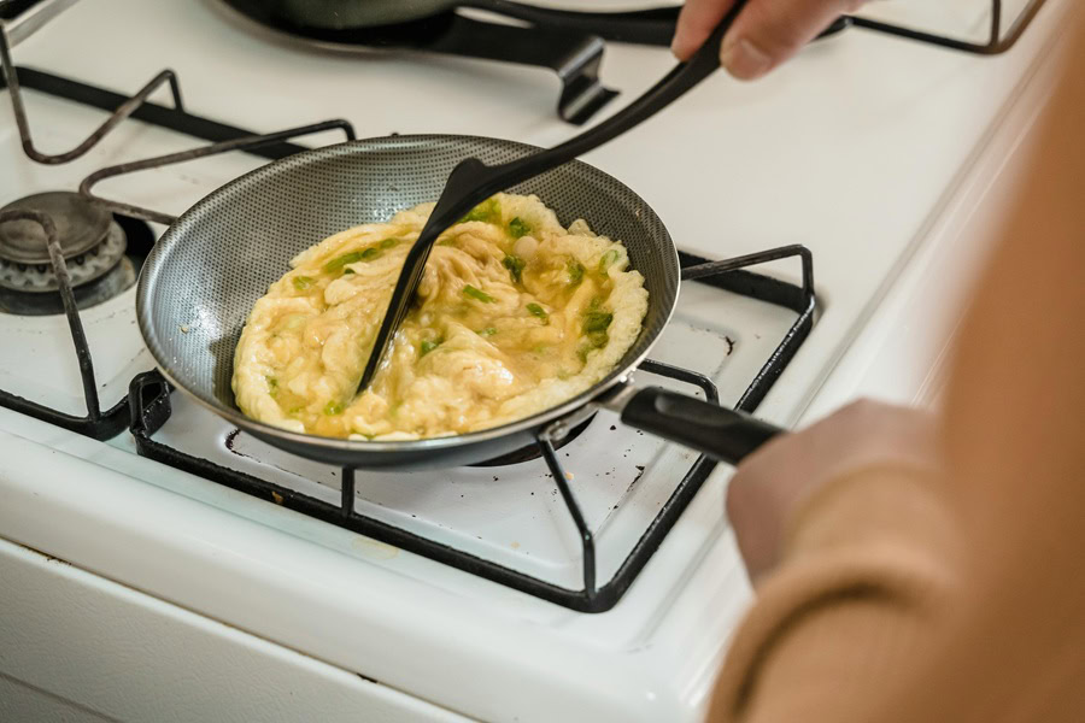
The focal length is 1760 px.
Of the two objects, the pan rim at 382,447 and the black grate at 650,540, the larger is the black grate.
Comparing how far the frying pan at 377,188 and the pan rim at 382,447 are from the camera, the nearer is the pan rim.
